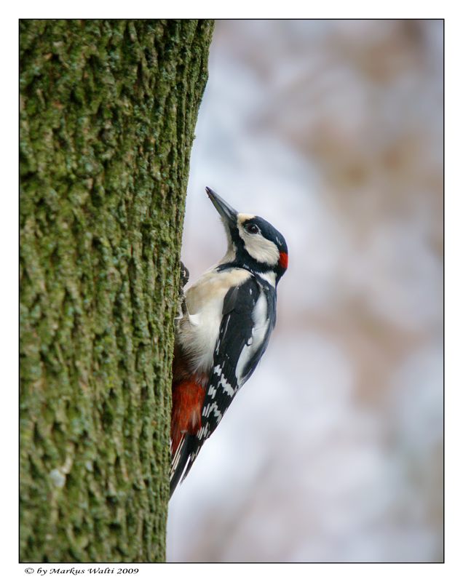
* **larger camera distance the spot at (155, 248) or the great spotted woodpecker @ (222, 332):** great spotted woodpecker @ (222, 332)
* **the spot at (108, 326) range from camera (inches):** 13.5
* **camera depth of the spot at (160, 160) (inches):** 14.3
